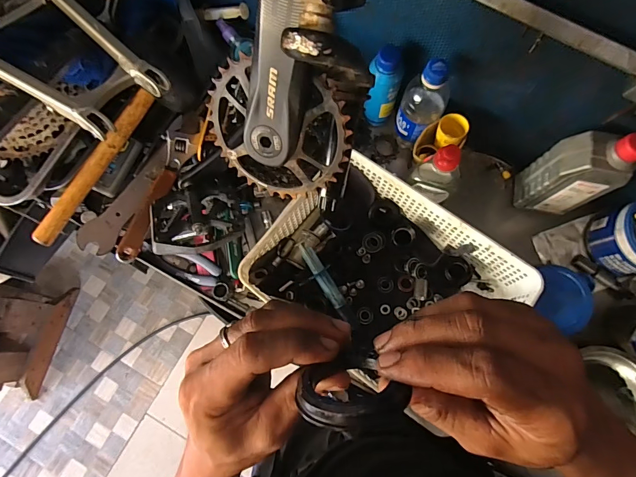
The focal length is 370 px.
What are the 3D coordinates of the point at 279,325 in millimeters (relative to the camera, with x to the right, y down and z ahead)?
(-22, 49, 212)

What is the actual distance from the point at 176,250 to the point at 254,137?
200mm

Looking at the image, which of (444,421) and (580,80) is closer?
(444,421)

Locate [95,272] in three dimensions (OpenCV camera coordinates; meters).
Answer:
(-0.841, 0.129, 1.414)

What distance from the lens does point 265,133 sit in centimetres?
32.1

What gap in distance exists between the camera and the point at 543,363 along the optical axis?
17.8 cm

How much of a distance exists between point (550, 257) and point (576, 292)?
0.200 ft

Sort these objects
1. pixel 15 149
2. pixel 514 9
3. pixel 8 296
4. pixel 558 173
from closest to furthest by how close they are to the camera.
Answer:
1. pixel 514 9
2. pixel 558 173
3. pixel 15 149
4. pixel 8 296

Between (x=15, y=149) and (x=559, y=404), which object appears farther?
(x=15, y=149)

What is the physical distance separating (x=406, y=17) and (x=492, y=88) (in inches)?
5.84

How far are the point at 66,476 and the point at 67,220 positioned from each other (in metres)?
1.160

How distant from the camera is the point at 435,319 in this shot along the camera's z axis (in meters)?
0.189

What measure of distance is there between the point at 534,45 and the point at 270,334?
431 mm

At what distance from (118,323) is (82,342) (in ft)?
0.440

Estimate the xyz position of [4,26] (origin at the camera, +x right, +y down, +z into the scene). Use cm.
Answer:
(-43.5, -29.5, 51.9)

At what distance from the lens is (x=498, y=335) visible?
7.03 inches

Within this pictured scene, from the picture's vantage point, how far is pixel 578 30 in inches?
14.64

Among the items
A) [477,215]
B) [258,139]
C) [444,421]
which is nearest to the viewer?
[444,421]

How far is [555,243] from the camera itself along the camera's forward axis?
579 mm

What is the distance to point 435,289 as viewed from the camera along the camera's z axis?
0.549 meters

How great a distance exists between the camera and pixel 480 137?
1.954 ft

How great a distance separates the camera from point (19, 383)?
4.000 feet

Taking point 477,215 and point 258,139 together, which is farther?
point 477,215
